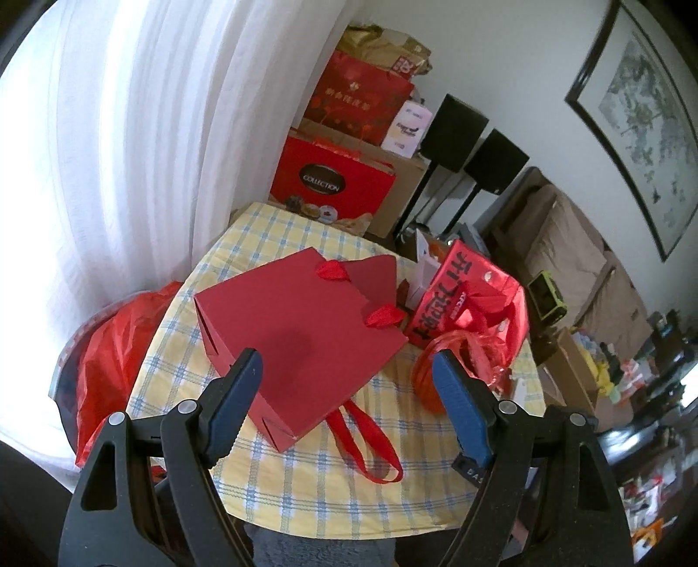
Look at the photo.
How much distance separates the camera from point [281, 314]?
A. 53 mm
B. 186 mm
C. 99 mm
Answer:
B.
At what distance from the camera does point [407, 290] appear?
A. 3735 mm
B. 844 mm
C. 1776 mm
D. 401 mm
Answer:
D.
Say the depth of point [260, 177].
A. 1498 mm
B. 841 mm
C. 472 mm
D. 2670 mm
Answer:
C.
Point [237, 138] or point [271, 167]: which one is farther away from the camera?
A. point [237, 138]
B. point [271, 167]
Answer:
B.
